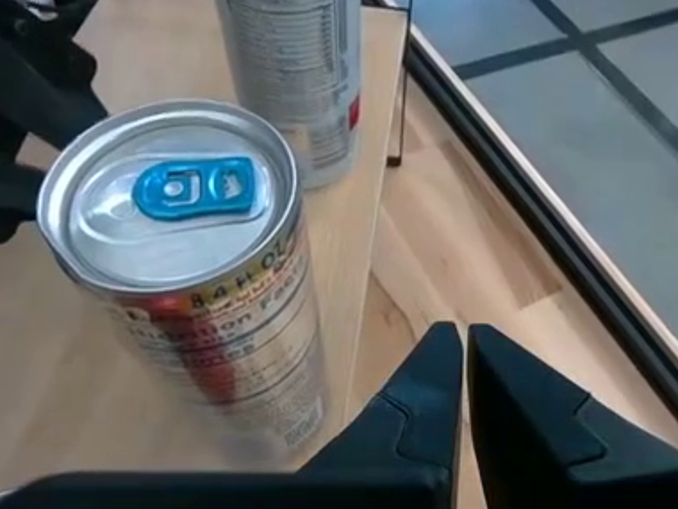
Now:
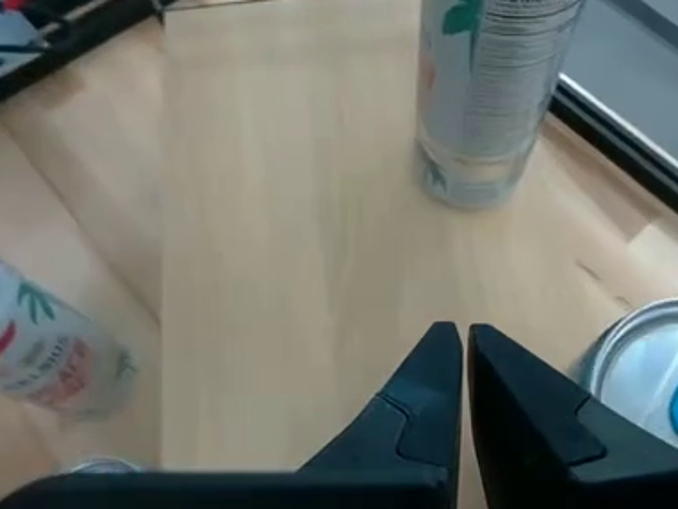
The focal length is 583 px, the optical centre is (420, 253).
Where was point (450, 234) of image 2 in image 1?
hidden
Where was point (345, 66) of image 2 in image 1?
hidden
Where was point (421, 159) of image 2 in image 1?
hidden
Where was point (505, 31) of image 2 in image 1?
out of view
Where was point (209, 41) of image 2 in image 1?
[135, 7]
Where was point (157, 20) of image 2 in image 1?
hidden
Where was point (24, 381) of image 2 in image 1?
out of view
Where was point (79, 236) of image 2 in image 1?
hidden
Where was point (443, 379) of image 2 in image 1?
on the gripper
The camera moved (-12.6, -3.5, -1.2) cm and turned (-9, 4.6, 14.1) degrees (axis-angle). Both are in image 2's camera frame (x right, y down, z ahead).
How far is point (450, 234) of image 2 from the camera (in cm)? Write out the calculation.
Match in image 1: hidden, so can't triangulate
Depth ≈ 28.6 cm
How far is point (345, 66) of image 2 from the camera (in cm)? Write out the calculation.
Match in image 1: hidden, so can't triangulate
Depth ≈ 33.1 cm
